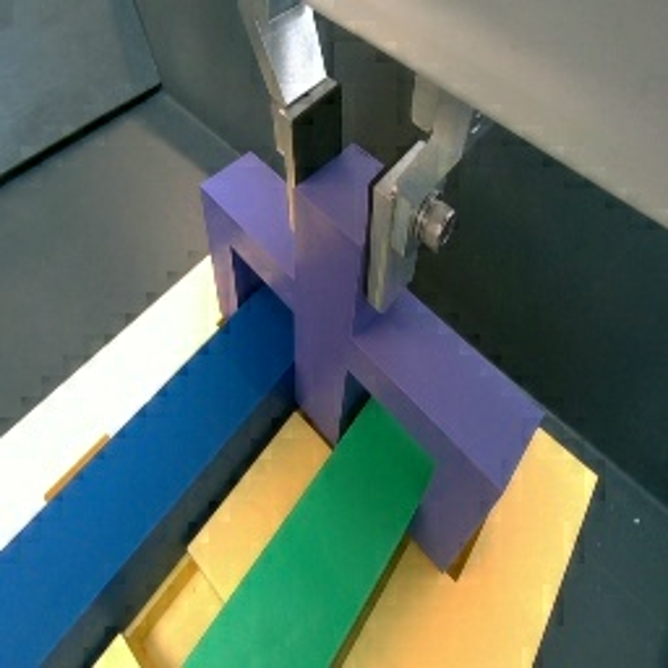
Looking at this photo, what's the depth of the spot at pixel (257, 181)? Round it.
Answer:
Around 7 inches.
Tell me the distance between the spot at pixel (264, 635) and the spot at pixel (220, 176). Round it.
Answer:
6 inches
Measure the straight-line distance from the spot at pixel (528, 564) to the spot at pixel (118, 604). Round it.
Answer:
Roughly 7 inches in a straight line.
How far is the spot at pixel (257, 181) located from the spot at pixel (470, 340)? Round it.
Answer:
That's roughly 7 inches.
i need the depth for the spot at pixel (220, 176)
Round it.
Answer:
Somewhere near 7 inches.
